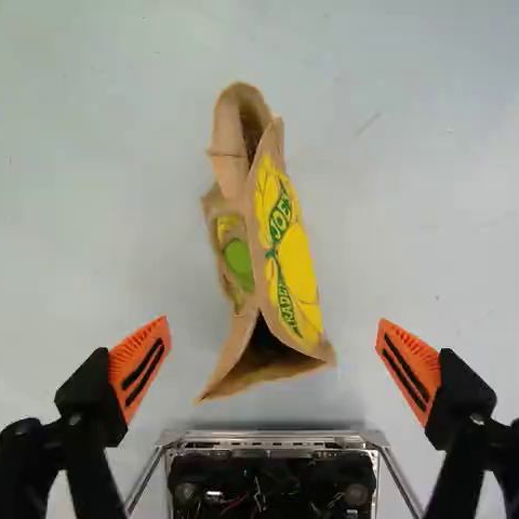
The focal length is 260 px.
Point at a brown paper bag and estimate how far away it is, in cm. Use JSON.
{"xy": [279, 292], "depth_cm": 41.6}
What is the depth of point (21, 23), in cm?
60.4
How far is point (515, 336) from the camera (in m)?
0.685
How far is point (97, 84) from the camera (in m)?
0.619
